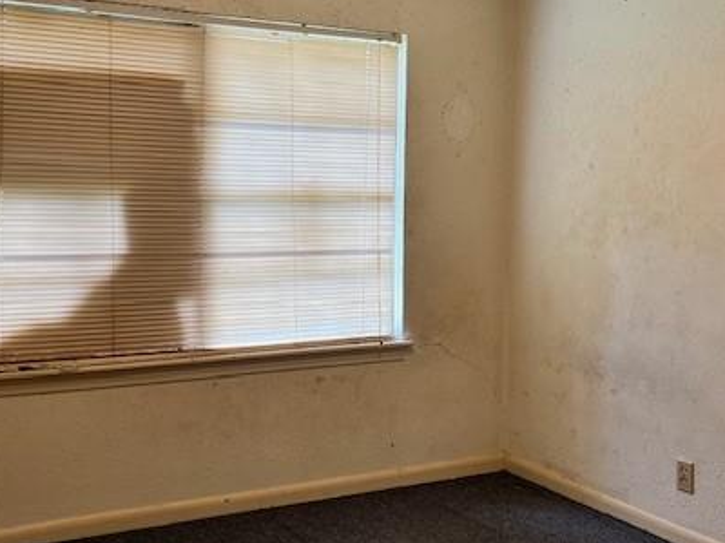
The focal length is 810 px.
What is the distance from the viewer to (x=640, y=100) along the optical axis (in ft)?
10.5

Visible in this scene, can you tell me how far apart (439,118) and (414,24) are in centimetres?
43

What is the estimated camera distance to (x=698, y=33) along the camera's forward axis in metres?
2.98

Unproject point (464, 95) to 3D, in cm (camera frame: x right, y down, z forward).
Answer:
(47, -81, 372)

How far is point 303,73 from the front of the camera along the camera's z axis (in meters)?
3.34

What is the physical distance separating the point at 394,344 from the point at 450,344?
12.6 inches

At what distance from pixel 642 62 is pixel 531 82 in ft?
2.03

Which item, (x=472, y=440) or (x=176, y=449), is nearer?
(x=176, y=449)

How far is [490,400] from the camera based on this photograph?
3.92m

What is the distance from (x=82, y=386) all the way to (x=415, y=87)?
1890mm

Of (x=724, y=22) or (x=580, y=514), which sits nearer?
(x=724, y=22)

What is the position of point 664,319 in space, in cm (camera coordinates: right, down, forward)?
(113, 18, 316)

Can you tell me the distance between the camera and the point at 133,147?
9.87 feet

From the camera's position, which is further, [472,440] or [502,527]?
[472,440]

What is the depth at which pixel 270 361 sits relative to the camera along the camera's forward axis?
3343 millimetres

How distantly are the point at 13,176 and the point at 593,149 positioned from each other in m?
2.29

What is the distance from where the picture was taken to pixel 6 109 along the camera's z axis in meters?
2.78

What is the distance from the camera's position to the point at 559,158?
3596 mm

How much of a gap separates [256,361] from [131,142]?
1010 millimetres

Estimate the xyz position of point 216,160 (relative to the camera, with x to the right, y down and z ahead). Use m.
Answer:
(-0.58, -0.44, 3.18)

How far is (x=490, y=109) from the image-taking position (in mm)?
3800
